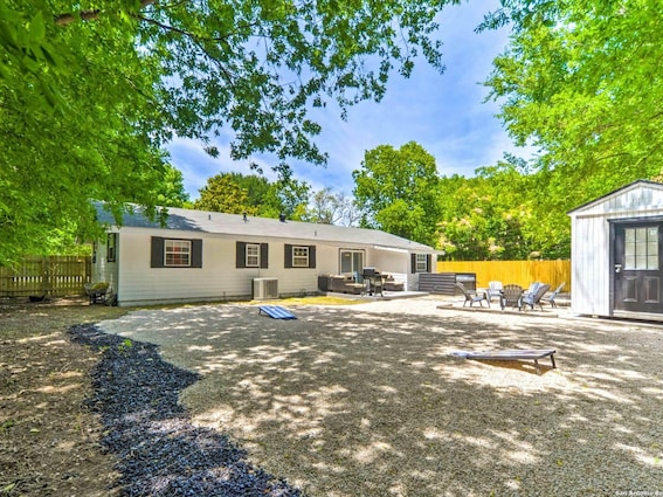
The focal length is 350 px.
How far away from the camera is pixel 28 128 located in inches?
141

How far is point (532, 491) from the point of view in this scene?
2333mm

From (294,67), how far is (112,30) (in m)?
3.27

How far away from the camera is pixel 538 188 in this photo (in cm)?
1433

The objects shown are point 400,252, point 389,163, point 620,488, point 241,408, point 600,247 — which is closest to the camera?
point 620,488

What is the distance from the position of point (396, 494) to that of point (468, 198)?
98.6ft

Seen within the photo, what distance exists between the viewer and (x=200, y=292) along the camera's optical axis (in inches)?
544

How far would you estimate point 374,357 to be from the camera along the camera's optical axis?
19.1ft

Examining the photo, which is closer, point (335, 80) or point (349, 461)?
point (349, 461)

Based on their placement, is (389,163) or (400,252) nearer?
(400,252)

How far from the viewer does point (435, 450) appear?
2.88 metres

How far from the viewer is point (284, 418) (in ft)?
11.6

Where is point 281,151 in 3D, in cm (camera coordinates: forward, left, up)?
(807, 114, 220)

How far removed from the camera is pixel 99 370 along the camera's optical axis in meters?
5.07

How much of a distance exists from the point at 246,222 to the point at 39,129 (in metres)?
13.1

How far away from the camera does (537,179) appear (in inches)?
545

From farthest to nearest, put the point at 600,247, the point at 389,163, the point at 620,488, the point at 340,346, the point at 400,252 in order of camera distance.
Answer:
the point at 389,163
the point at 400,252
the point at 600,247
the point at 340,346
the point at 620,488

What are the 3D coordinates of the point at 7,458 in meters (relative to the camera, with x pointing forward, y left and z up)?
(2.80, 2.50, -1.62)

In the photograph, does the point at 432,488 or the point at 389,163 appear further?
the point at 389,163

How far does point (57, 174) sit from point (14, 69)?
2167 mm

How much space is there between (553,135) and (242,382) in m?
13.3

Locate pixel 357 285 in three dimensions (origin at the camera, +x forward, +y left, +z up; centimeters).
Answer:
(1632, -119, -173)

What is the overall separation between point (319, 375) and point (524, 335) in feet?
16.8
